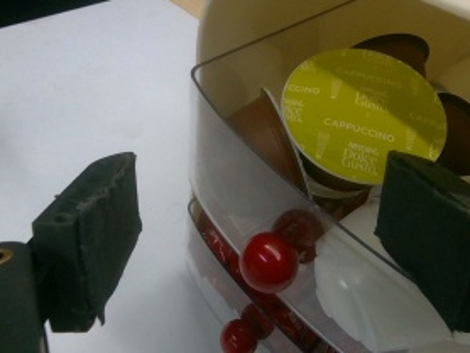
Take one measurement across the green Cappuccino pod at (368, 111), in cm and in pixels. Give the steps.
Physical span ≈ 5.7 cm
Opposite edges: (291, 141), (432, 87)
Apparent span = √((432 - 291)² + (141 - 87)²) = 151 px
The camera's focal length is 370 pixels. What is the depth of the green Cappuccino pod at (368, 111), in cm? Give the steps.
Depth = focal length × physical span / apparent span = 370 × 5.7 / 151 = 14.0 cm
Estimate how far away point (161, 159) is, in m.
0.315
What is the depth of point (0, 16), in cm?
54.7
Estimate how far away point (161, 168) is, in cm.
30.8
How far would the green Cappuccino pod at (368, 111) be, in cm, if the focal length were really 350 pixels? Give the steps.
Depth = focal length × physical span / apparent span = 350 × 5.7 / 151 = 13.2 cm
